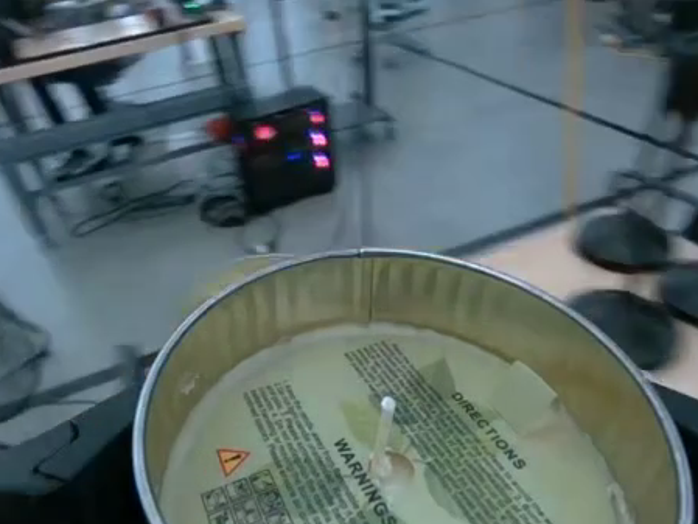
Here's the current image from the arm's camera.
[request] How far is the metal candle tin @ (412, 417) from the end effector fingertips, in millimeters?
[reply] 15 mm
